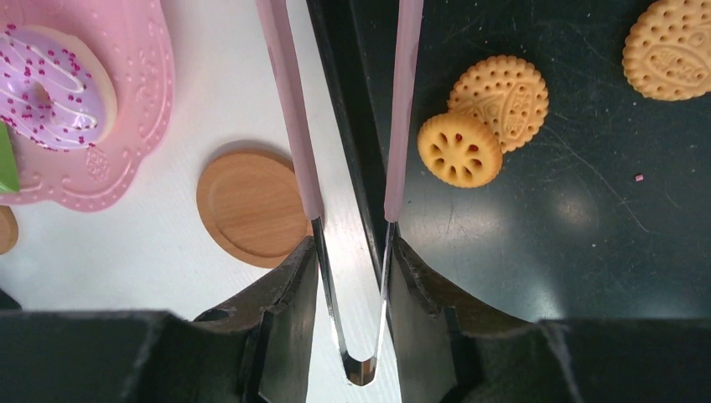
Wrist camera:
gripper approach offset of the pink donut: 8.6 centimeters.
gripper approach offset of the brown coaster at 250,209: 6.7 centimeters.
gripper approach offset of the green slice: 9.2 centimeters.
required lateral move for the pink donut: Left.
